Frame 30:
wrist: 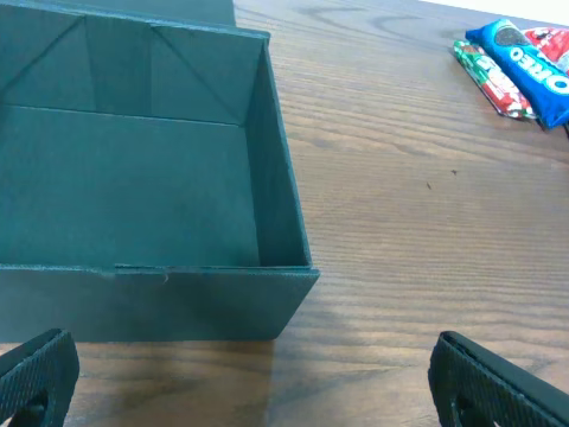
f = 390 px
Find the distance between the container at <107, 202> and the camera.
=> 23.8 cm.
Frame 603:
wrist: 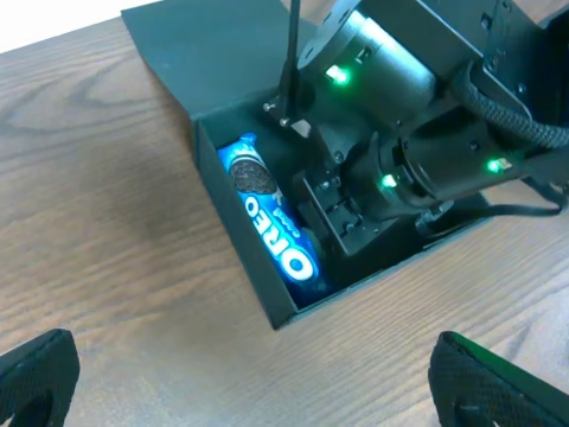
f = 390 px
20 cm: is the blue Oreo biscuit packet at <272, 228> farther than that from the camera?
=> Yep.
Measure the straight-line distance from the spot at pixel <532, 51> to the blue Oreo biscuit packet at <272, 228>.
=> 21.1 cm.
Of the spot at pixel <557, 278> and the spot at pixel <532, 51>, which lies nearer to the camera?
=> The spot at pixel <532, 51>.
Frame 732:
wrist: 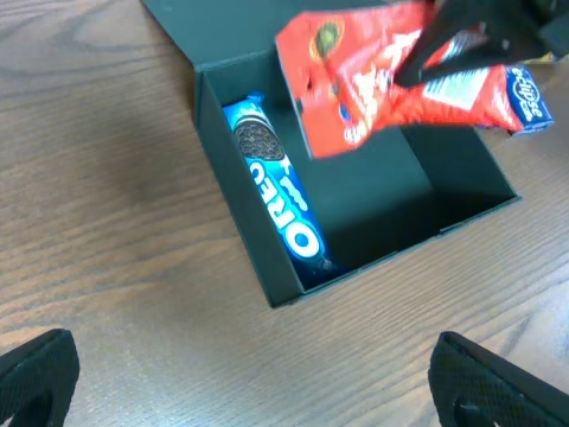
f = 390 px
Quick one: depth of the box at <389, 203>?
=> 37.6 cm.
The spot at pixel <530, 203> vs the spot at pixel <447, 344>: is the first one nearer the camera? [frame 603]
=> Nope.
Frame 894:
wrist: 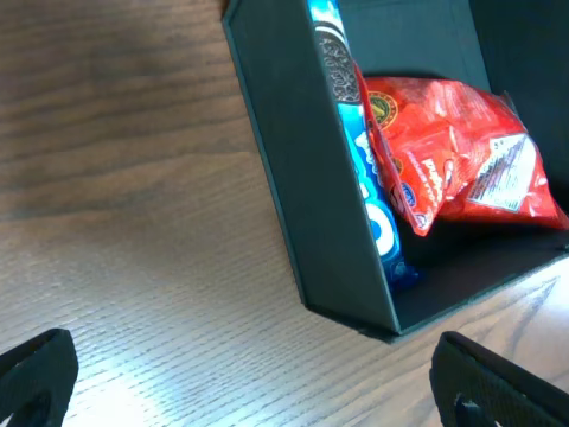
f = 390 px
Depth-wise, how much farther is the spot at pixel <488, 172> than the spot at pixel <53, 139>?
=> 5.2 cm.
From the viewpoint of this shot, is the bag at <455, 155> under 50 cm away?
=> Yep.
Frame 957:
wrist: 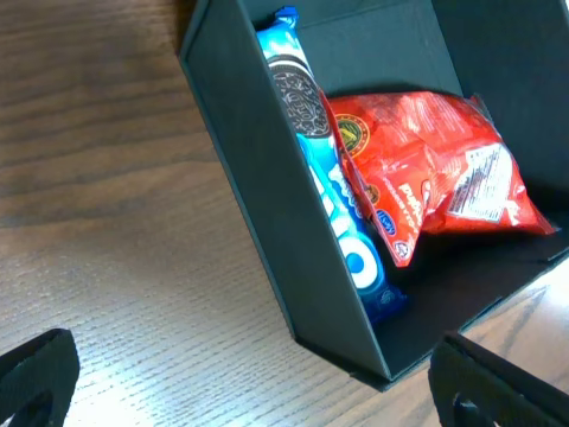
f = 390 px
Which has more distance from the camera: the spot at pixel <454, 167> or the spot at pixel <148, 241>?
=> The spot at pixel <454, 167>.
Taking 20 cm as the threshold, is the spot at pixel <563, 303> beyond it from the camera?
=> Yep.
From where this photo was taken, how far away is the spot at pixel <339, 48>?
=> 25.8 cm.
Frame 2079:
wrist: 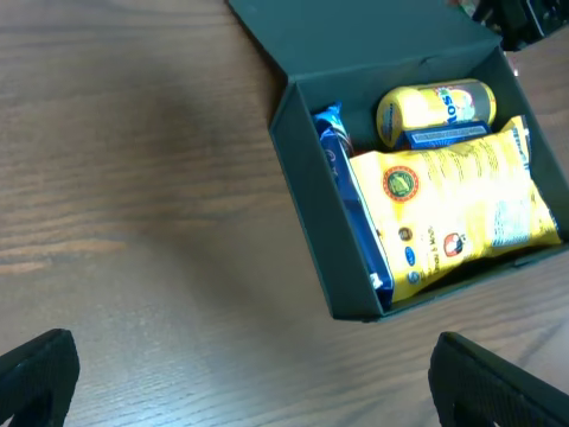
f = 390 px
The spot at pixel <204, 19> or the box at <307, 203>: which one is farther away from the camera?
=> The spot at pixel <204, 19>.
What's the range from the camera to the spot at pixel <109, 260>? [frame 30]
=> 21.6 cm.
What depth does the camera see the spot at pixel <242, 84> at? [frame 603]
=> 36.2 cm.
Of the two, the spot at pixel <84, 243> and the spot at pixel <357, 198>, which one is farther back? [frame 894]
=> The spot at pixel <84, 243>.
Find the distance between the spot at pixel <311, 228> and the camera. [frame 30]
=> 27.0 cm.
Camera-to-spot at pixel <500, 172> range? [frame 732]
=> 32.1 cm.
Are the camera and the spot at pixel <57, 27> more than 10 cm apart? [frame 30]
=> Yep.
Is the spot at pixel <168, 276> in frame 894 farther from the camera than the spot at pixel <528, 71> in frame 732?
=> Nope.
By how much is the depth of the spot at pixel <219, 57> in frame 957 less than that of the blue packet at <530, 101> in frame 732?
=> 25.4 cm.
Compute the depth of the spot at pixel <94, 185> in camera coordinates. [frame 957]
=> 19.0 cm.
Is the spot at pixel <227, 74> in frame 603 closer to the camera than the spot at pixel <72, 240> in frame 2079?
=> Nope.
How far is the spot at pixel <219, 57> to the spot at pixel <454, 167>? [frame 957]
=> 14.7 cm.
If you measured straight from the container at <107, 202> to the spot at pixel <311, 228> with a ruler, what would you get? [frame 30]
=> 13.7 cm.
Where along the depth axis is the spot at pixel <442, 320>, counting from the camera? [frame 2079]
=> 35.7 cm.
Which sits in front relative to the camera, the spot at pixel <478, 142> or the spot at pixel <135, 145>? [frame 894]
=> The spot at pixel <135, 145>.
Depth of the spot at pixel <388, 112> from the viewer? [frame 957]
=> 22.8 cm.
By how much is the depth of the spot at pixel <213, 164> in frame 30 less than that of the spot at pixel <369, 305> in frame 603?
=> 8.4 cm.
